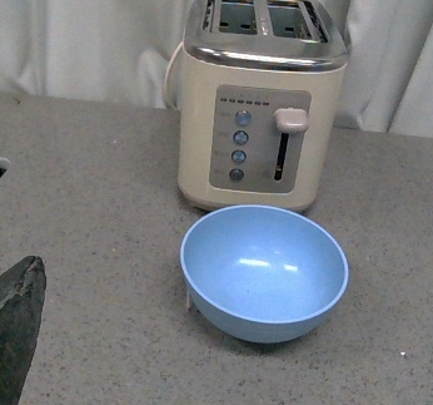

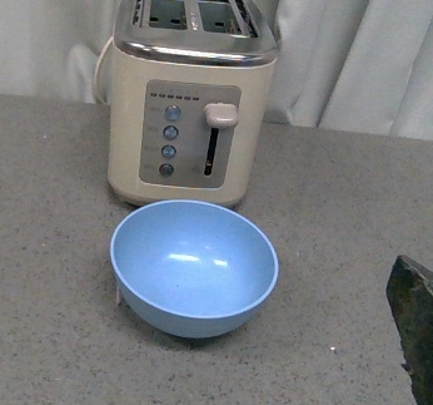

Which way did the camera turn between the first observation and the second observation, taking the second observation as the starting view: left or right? Left
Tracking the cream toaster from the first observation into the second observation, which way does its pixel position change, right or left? Left
